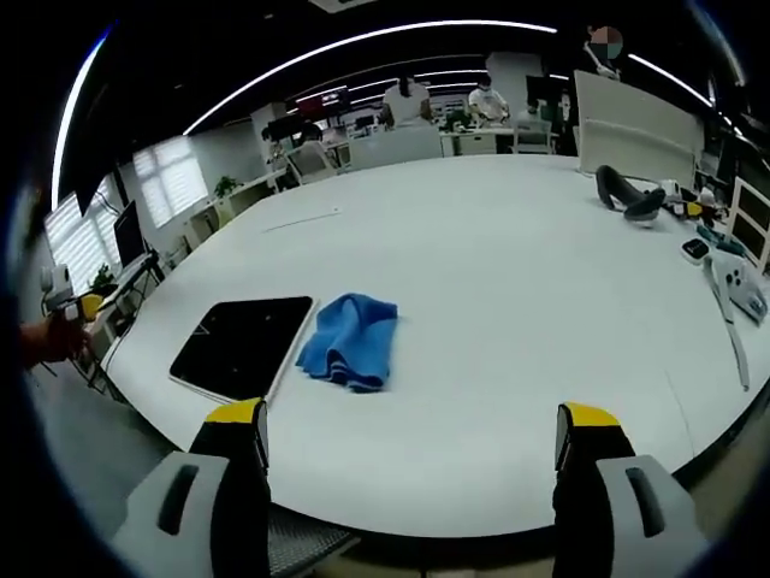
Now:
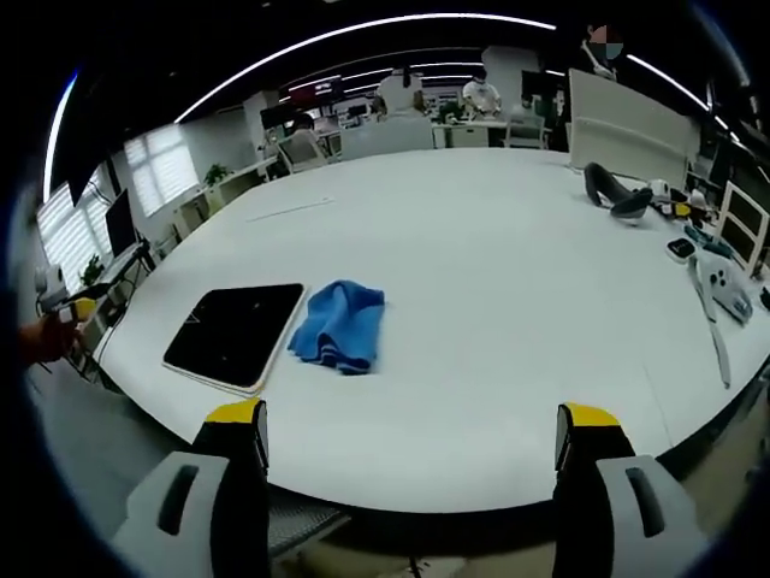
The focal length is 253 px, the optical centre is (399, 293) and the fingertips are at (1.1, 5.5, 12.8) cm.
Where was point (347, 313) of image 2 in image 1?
[358, 328]
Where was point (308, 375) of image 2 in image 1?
[317, 391]
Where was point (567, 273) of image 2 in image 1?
[583, 280]
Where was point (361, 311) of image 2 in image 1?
[372, 325]
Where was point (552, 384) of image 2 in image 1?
[565, 392]
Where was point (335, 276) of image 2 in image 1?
[344, 289]
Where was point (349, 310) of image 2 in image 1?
[360, 324]
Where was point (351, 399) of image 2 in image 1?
[360, 416]
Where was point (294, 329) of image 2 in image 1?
[302, 343]
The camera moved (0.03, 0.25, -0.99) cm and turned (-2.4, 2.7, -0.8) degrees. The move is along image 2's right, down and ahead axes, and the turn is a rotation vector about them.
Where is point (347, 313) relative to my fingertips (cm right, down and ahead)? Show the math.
Match in image 1: (358, 328)
Lens distortion: small
Corrected for the turn = (358, 328) rotated by (2.4, -2.7, 0.8) degrees = (345, 317)
Parallax in y = 317 - 313 = 4 px, too small to triangulate
Estimated depth: about 24.5 cm
Right of the camera = (x - centre x) * depth / focal length = (347 - 399) * 24.5 / 253 = -5.0 cm
Down from the camera = (y - centre y) * depth / focal length = (313 - 293) * 24.5 / 253 = 1.9 cm
Offset = (right, down, depth) - fingertips = (-5.0, 1.9, 24.5) - (1.1, 5.5, 12.8) = (-6.1, -3.6, 11.7) cm
Would closing now pinch that exact spot? no
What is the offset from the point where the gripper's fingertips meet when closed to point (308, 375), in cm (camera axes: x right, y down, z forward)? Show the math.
Match in image 1: (317, 391)
Lens distortion: small
Corrected for the turn = (317, 391) rotated by (2.4, -2.7, 0.8) degrees = (304, 379)
Parallax in x = 304 - 308 = -4 px, too small to triangulate
Estimated depth: about 21.6 cm
Right of the camera: about -8.4 cm
Down from the camera: about 7.6 cm
Offset = (right, down, depth) - fingertips = (-8.4, 7.6, 21.6) - (1.1, 5.5, 12.8) = (-9.5, 2.1, 8.8) cm
Would closing now pinch that exact spot? no
